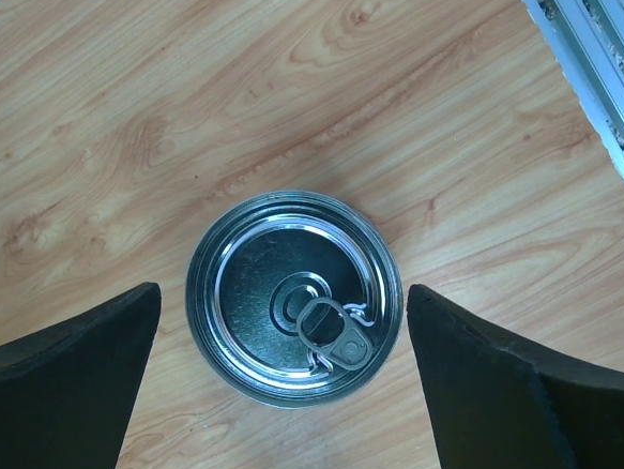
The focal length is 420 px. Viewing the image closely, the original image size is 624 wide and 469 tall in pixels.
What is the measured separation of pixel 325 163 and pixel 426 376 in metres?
0.165

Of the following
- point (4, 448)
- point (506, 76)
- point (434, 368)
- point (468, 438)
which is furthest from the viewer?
point (506, 76)

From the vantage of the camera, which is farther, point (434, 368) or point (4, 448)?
point (434, 368)

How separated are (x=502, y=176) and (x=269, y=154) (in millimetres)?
144

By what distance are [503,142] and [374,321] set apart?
157 mm

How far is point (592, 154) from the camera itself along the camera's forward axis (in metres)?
0.246

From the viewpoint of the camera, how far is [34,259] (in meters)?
0.296

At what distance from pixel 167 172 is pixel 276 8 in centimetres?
12.8

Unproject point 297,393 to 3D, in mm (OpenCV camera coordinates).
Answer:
(-6, 63, 164)

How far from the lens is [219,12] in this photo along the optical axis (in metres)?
0.268

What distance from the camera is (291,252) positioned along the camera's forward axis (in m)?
0.157

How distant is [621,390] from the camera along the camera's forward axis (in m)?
0.053

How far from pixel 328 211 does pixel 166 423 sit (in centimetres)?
22.6

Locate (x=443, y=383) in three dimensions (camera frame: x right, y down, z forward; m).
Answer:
(0.036, 0.041, 0.113)

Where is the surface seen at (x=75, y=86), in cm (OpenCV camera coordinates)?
(-16.4, -10.3, 28.3)

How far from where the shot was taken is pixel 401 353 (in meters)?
0.267

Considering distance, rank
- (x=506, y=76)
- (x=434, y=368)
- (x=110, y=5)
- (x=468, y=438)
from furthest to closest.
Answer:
(x=110, y=5) → (x=506, y=76) → (x=434, y=368) → (x=468, y=438)

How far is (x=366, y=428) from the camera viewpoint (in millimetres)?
273

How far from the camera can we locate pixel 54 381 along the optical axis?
0.281ft

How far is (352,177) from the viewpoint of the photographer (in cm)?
26.4

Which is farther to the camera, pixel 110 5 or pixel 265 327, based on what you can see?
pixel 110 5

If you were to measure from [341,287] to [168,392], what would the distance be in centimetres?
19.7

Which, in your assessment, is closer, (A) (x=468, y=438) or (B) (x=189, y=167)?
(A) (x=468, y=438)
